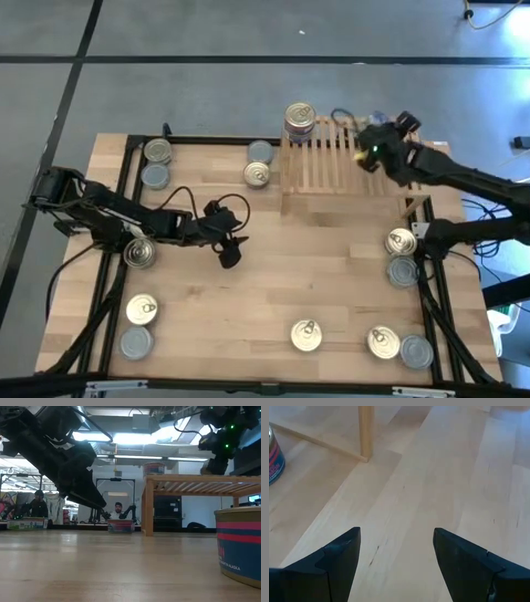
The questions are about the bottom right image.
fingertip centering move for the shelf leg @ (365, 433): left: 2 cm, up: 6 cm
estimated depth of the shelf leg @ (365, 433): 19 cm
